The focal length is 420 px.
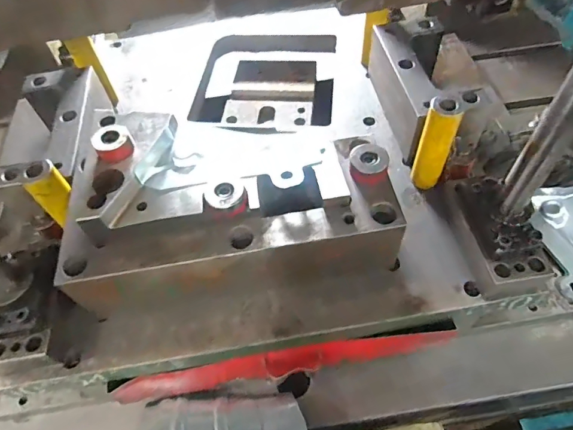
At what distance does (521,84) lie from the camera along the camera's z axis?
95.4cm

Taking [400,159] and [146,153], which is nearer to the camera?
[146,153]

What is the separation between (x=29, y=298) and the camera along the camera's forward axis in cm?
48.5

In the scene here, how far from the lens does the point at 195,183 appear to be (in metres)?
0.468

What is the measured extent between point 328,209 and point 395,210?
7.5cm

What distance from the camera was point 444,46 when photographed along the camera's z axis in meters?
0.933

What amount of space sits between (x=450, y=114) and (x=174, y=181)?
0.330m

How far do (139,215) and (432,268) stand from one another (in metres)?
0.364

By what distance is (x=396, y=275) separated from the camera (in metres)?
0.530

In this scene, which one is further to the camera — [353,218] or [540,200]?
[540,200]

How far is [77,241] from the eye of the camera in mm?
464

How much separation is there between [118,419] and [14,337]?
0.783 feet

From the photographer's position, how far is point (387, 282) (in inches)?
20.74

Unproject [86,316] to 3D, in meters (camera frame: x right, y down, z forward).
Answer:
(-0.246, 0.124, 0.515)

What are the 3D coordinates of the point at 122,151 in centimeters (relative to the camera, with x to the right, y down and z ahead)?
(-18.1, -7.0, 45.6)

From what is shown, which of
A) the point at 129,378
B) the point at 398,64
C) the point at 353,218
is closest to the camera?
the point at 353,218

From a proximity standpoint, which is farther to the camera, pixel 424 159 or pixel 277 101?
pixel 277 101

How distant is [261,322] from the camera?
0.508m

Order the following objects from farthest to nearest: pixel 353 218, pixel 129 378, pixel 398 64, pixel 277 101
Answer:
1. pixel 277 101
2. pixel 398 64
3. pixel 129 378
4. pixel 353 218

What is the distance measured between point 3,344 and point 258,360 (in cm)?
29.3

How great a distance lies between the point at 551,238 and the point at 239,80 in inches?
24.62

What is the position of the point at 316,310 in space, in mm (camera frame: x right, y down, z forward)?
(37, 116, 509)

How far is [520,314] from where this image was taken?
24.15 inches
